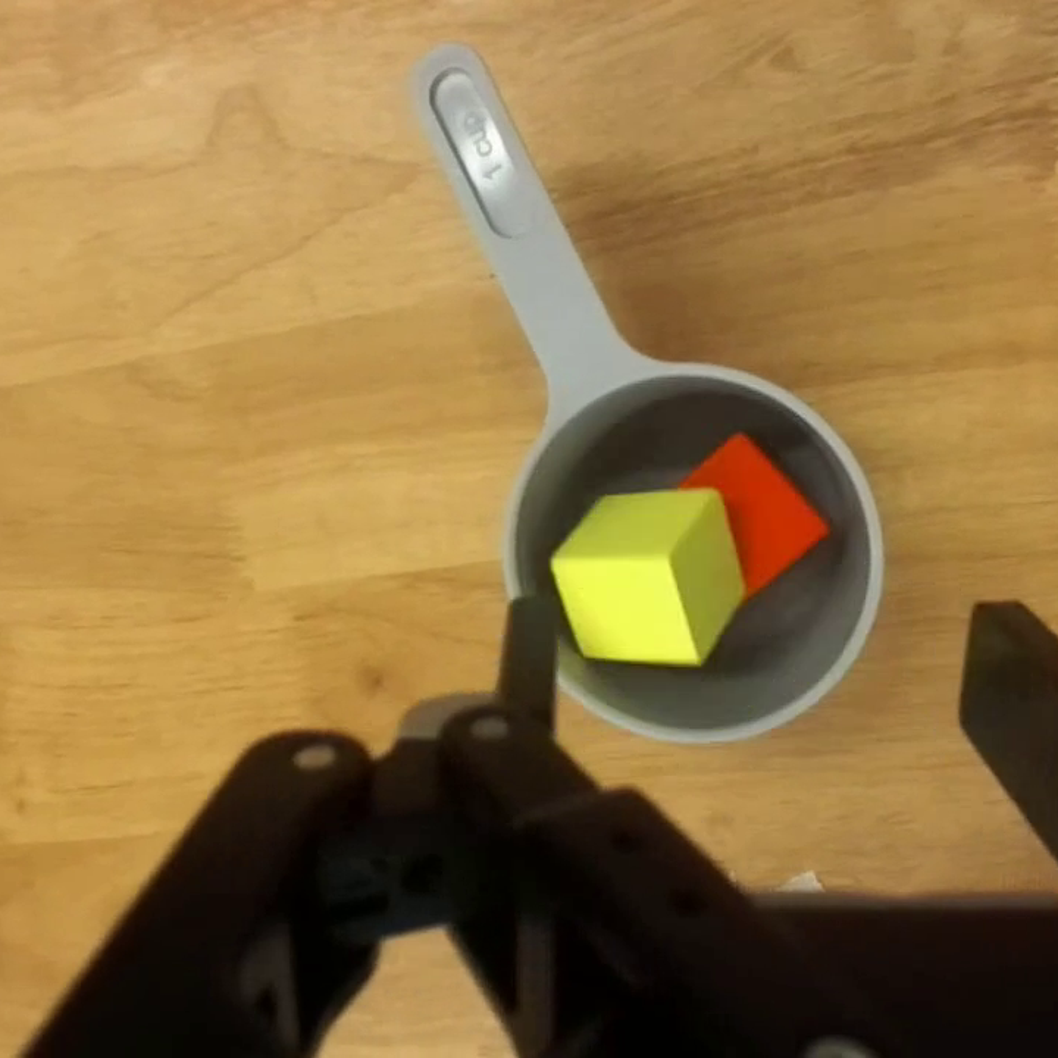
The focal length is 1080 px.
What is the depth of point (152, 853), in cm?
36.2
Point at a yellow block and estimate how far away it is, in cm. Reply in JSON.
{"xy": [632, 597], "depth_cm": 24.4}
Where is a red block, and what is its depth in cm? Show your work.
Location: (772, 517)
Edges: (703, 461), (791, 566)
Size in pixels = √((791 - 703)² + (566 - 461)²) = 137 px
Real size ≈ 3.3 cm
Depth = focal length × real size / size in pixels = 1080 × 3.3 / 137 = 26.0 cm
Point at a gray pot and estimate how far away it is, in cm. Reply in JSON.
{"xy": [795, 648], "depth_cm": 27.4}
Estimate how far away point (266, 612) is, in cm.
33.8
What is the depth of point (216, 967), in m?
0.085
